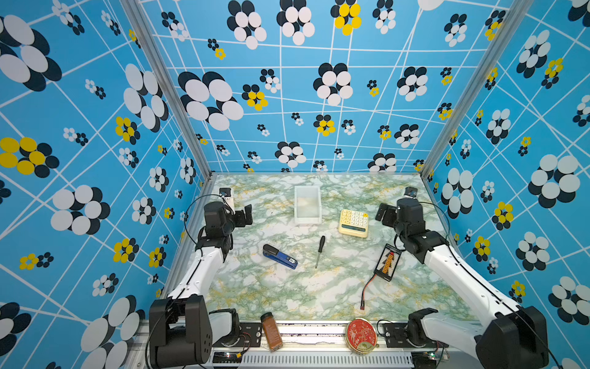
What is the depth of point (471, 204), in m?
0.926
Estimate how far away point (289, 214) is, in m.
1.059
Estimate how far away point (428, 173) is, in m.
1.222
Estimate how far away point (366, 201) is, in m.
1.107
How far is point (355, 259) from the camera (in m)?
0.920
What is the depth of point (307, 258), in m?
0.928
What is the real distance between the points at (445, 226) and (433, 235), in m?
0.585
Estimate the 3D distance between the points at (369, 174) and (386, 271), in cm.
54.5
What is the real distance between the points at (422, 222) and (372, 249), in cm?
36.9
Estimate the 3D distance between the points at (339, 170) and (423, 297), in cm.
70.8
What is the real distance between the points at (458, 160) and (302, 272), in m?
0.836
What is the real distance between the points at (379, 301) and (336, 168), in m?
0.687
